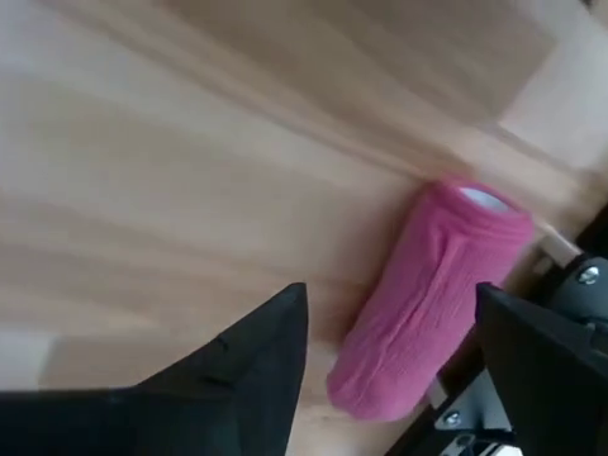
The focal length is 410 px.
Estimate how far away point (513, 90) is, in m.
0.156
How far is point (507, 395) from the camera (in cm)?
9.0
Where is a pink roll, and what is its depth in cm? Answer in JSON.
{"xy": [469, 232], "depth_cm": 15.1}
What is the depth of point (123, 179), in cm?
12.5
